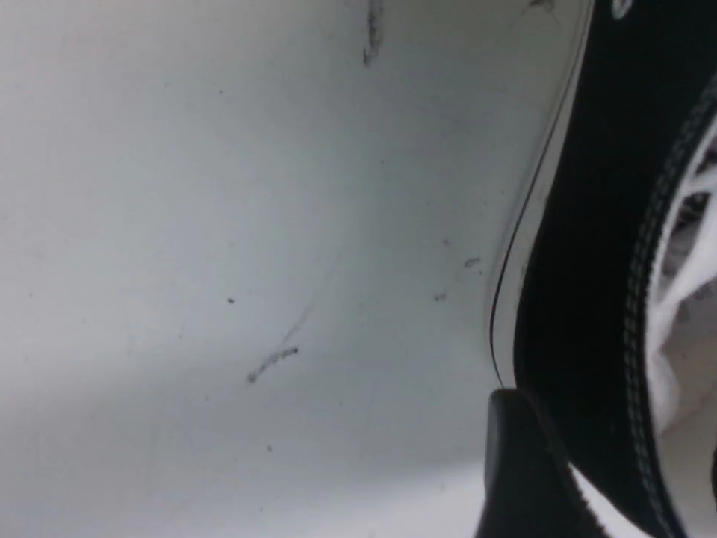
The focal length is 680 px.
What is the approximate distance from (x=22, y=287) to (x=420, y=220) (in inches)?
4.31

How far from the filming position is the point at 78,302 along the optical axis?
18.5cm

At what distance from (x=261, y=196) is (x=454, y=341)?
0.070 meters

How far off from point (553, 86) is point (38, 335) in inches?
6.16

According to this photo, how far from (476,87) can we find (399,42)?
0.079 feet

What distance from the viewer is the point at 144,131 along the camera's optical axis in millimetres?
179

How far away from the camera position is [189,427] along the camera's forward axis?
194mm

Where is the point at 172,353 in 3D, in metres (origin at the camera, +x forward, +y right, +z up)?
(0.189, -0.052, -0.024)

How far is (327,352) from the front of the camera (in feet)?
0.638

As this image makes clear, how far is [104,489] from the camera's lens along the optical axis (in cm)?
19.4

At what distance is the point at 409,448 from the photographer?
0.202 meters

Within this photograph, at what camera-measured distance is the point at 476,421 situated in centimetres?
20.2

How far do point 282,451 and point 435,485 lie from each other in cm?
4.8

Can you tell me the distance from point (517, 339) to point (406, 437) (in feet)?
0.144

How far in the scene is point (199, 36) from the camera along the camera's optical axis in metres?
0.177

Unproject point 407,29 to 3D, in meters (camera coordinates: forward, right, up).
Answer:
(0.182, 0.013, 0.064)

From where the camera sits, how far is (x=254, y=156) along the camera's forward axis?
18.3cm

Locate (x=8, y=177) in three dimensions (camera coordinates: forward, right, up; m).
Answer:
(0.178, -0.091, 0.024)
